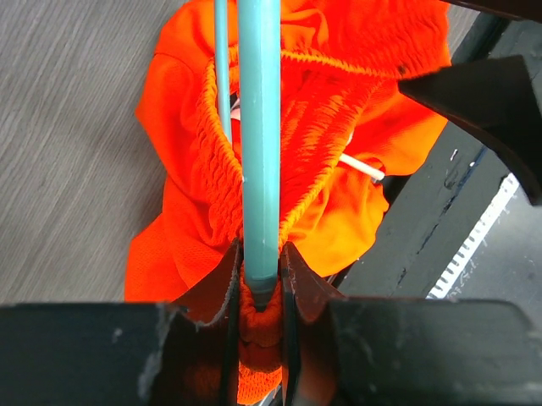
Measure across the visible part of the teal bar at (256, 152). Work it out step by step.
Real size ~ 1.0 cm
Edge pixels: (241, 152), (279, 152)
Size in pixels = 279 - 241 = 38 px
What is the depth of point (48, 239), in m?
0.261
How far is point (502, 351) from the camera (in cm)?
3.2
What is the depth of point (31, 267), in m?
0.262
